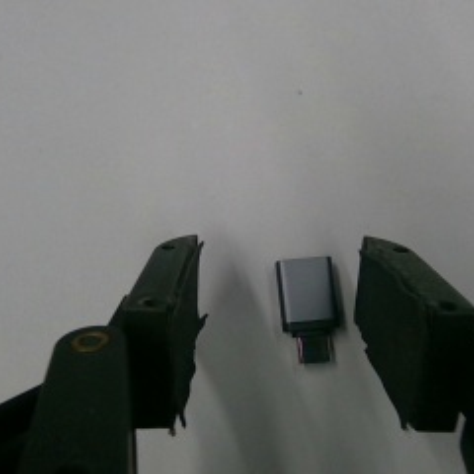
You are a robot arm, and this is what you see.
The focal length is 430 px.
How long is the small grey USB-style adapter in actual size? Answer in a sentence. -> The estimated length of the small grey USB-style adapter is 2.6 cm.
